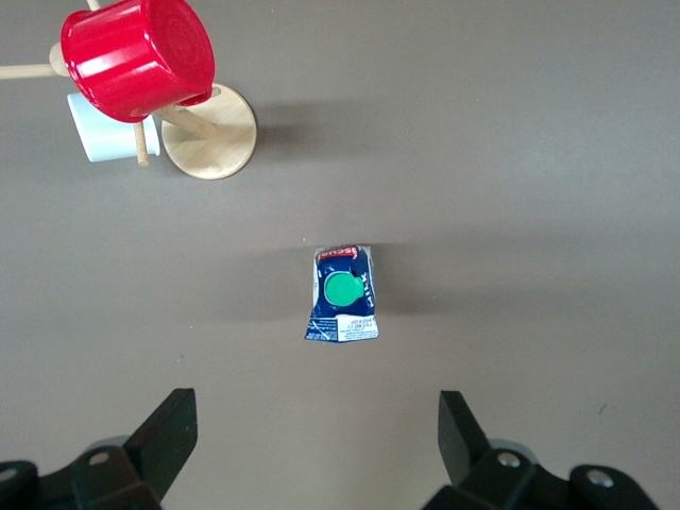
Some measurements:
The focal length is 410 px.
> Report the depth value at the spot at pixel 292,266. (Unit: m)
0.578
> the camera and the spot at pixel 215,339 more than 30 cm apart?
yes
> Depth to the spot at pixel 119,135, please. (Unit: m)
0.390
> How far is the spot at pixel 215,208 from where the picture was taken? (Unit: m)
0.568
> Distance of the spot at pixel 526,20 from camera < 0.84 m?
yes
